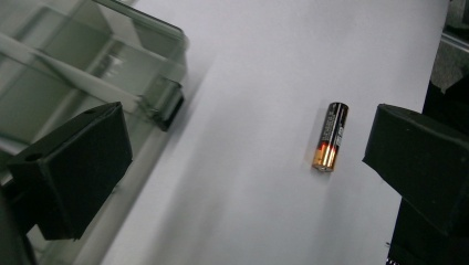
Measured along its longest side, the black-and-copper battery seen at <324, 159> is about 5 cm.
